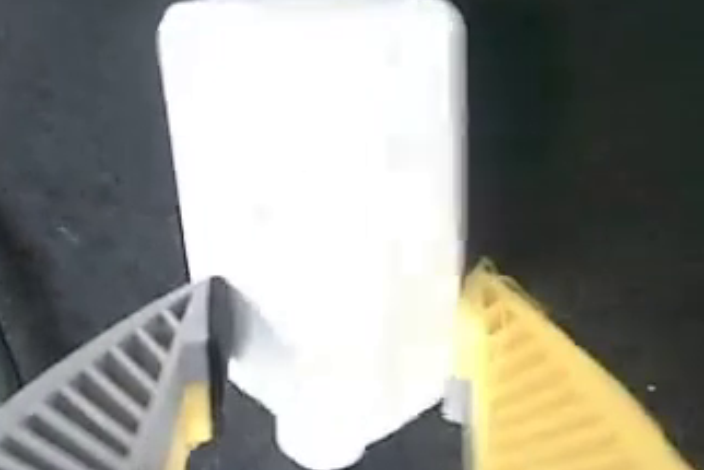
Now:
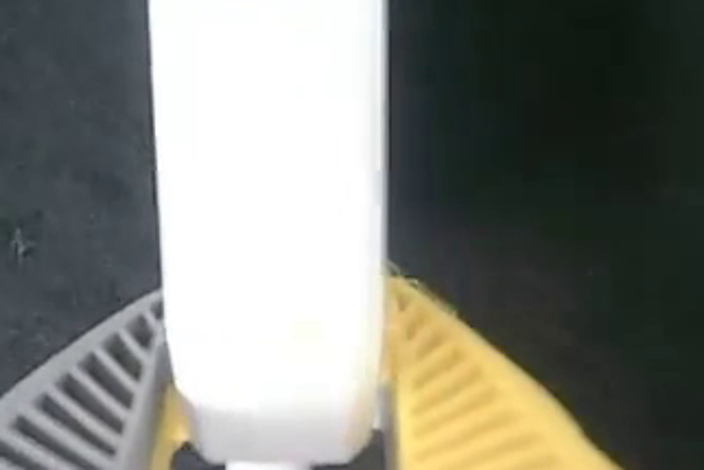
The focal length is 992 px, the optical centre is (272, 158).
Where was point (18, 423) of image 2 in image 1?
on the gripper
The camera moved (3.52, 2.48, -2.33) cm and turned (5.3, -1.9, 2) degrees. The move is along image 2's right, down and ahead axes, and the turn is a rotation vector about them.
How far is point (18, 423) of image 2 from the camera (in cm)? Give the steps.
Match in image 1: it moves with the camera, so can't triangulate
Estimated depth ≈ 10.0 cm
